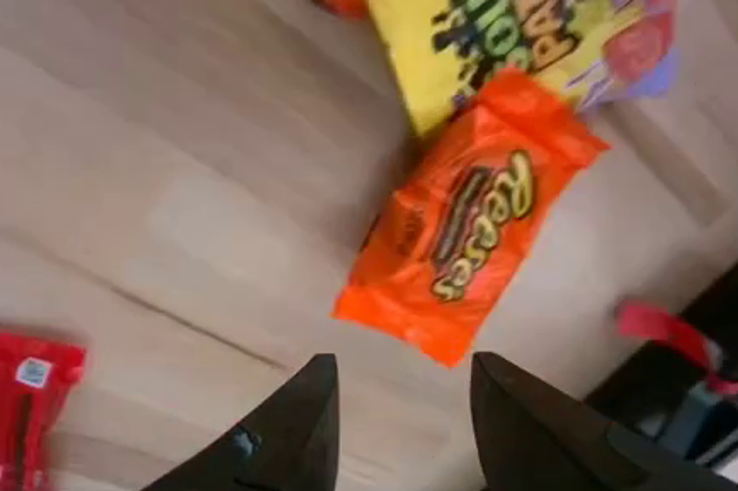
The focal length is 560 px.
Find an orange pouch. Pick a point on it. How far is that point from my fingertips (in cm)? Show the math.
Where the fingertips would meet: pixel (419, 384), depth ≈ 10.9 cm
Orange pouch: pixel (454, 231), depth ≈ 16.2 cm
Ahead = object depth − fingertip depth = 16.2 − 10.9 = 5.3 cm
Right of the fingertips ≈ 1.5 cm
Down from the fingertips ≈ -3.5 cm
Straight-line distance = √(ahead² + right² + down²) = √(5.3² + 1.5² + (-3.5)²) = 6.5 cm
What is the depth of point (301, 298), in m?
0.186
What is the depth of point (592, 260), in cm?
19.7
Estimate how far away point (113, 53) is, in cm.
13.7
